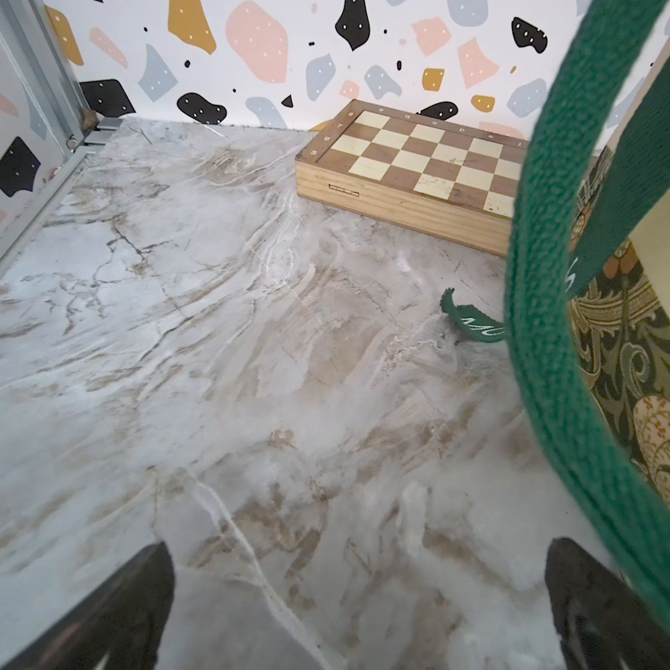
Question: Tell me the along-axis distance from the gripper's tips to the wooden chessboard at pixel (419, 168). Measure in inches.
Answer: 9.7 inches

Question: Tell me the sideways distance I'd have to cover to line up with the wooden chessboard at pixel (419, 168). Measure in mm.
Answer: Right 43 millimeters

